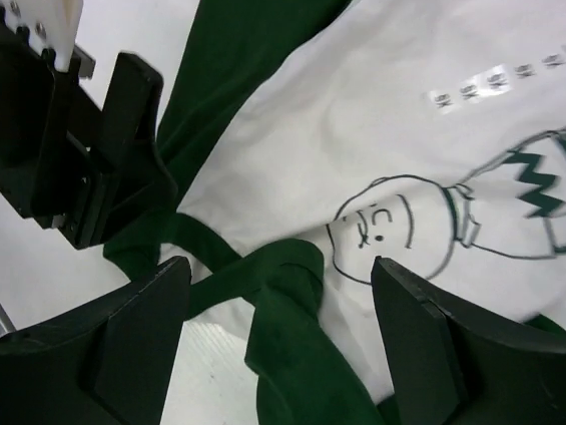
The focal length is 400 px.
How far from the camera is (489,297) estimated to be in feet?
0.883

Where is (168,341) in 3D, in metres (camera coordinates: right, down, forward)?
(-0.036, 0.041, 0.125)

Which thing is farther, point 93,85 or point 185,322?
point 93,85

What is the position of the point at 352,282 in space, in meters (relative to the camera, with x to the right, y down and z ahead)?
(0.050, 0.051, 0.288)

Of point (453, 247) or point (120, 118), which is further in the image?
point (453, 247)

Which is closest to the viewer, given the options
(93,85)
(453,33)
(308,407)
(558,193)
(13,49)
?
(13,49)

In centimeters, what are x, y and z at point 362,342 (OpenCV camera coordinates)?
(5.7, 9.3, 28.3)

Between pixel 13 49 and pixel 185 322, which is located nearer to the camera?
pixel 13 49

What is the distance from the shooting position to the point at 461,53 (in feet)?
0.946

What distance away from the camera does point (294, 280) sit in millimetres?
247

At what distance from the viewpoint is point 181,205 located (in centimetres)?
32.3

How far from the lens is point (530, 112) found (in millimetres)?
275

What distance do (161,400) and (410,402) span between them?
0.072 meters

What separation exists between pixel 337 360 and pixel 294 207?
4.69 inches

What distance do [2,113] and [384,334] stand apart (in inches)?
6.76

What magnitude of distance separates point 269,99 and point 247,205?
3.39 inches

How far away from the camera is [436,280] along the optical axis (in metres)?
0.277

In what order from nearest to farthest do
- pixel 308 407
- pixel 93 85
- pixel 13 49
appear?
pixel 13 49 < pixel 308 407 < pixel 93 85

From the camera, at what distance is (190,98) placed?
33.0 centimetres

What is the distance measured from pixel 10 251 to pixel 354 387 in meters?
0.327

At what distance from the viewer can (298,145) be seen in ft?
1.008

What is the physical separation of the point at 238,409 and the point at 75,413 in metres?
0.255

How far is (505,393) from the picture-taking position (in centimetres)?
6.3
